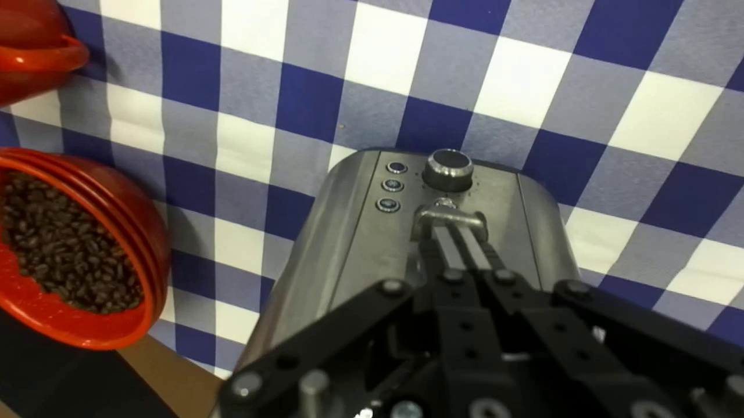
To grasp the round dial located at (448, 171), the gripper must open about 2.5cm.
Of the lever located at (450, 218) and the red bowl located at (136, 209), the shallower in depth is the lever.
